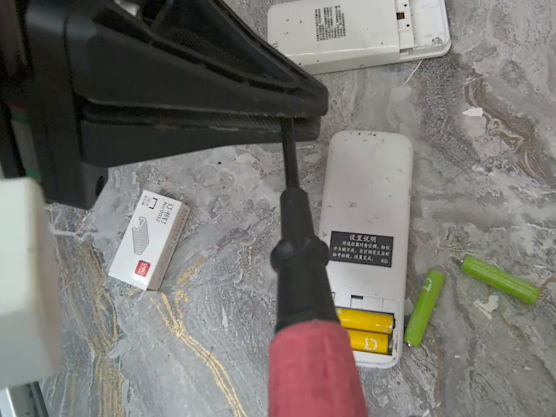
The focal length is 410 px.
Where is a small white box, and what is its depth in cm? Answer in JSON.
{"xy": [153, 233], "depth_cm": 26.4}
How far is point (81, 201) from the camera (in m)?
0.145
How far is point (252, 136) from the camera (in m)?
0.144
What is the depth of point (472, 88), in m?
0.277
